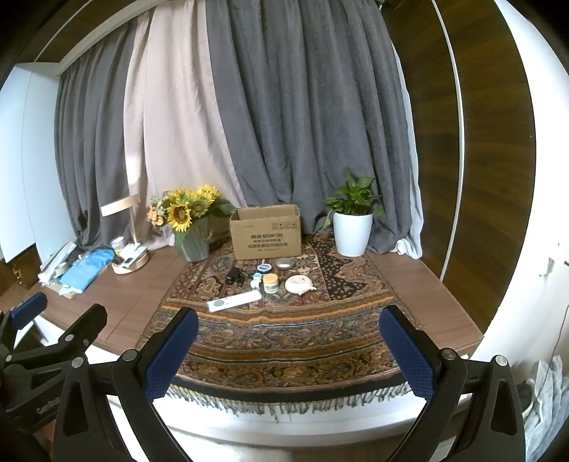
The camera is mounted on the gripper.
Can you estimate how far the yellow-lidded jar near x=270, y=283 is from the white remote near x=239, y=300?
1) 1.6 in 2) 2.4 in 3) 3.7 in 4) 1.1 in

3)

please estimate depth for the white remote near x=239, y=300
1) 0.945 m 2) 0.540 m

2)

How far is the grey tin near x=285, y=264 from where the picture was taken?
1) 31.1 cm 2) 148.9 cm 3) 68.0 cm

3)

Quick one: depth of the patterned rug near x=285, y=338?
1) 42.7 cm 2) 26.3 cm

1)

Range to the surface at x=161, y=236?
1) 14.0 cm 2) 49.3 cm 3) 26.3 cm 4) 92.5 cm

4)

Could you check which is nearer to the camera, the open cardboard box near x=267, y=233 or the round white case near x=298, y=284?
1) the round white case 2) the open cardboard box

1)

